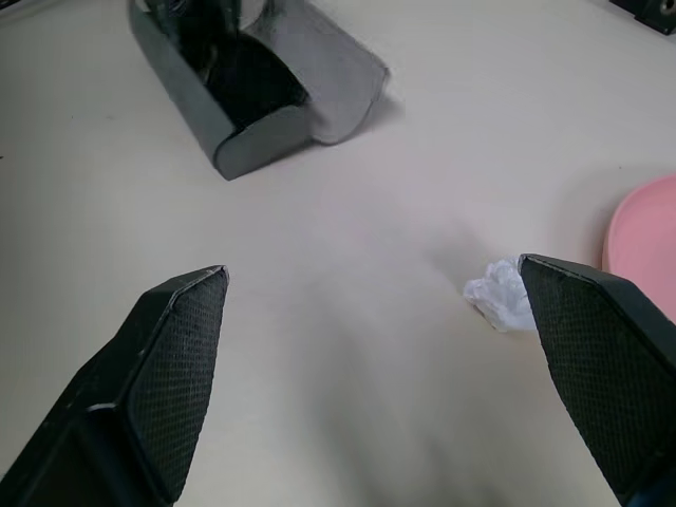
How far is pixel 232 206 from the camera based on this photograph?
0.738 feet

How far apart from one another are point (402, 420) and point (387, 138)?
0.572 ft

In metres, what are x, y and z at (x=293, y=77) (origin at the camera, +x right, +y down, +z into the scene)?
(-0.025, -0.101, 0.244)

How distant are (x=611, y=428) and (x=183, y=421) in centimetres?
7.1

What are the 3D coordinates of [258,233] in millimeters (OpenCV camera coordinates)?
(-40, -9, 216)

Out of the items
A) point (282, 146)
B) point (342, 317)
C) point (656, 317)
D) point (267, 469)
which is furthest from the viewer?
point (282, 146)

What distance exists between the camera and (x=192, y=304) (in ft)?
0.259

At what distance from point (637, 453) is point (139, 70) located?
329 millimetres

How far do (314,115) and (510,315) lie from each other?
16.2 cm

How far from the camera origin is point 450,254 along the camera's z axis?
220mm

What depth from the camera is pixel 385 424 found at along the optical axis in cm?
16.6

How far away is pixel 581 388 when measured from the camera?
7.7 centimetres

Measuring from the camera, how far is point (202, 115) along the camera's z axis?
223mm

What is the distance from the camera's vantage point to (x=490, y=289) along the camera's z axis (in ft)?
0.610

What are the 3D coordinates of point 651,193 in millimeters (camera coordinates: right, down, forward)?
(174, -31, 231)

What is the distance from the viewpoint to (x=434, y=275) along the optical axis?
21.1cm

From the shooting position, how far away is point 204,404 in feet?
0.267

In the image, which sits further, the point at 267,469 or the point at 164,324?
the point at 267,469

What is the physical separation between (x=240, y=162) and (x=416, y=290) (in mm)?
117

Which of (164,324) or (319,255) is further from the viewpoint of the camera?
(319,255)

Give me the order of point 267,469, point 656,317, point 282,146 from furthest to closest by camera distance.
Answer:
point 282,146 → point 267,469 → point 656,317

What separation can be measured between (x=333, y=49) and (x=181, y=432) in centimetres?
26.5

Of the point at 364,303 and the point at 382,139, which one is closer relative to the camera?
the point at 364,303
